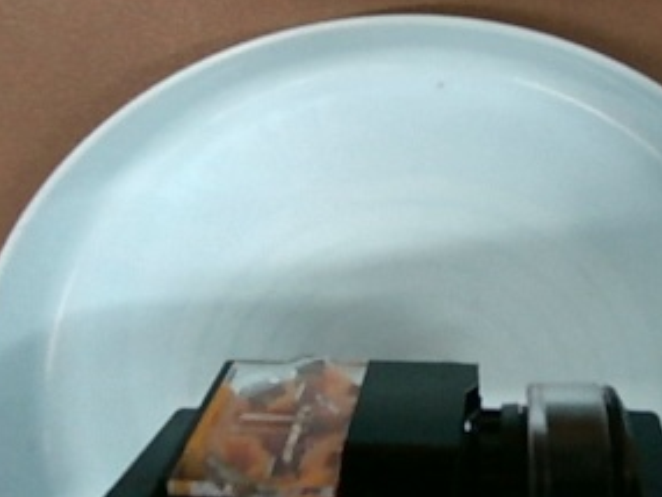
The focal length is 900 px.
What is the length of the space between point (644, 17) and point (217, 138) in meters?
0.092

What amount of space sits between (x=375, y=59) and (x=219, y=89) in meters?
0.031

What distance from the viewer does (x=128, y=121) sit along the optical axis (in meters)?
0.178

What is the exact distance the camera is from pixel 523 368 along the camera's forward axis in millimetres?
200

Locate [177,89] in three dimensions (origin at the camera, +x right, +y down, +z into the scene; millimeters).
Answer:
(-29, -30, 174)

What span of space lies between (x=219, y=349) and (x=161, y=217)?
3.3 cm

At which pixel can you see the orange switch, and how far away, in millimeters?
(382, 463), 130 millimeters

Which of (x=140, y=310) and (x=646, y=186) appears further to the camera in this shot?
(x=140, y=310)

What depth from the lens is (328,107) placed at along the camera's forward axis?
184 millimetres

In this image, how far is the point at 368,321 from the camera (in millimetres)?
202

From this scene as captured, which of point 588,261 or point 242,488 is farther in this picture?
point 588,261

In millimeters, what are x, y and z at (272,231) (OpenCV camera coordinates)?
(-12, -4, 197)

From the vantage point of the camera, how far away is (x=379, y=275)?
0.647ft

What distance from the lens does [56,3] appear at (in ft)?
0.627

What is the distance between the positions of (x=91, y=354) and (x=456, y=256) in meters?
0.082

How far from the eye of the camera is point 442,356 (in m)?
0.202

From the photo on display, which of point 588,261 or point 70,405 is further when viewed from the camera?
point 70,405

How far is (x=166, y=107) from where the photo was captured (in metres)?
0.178
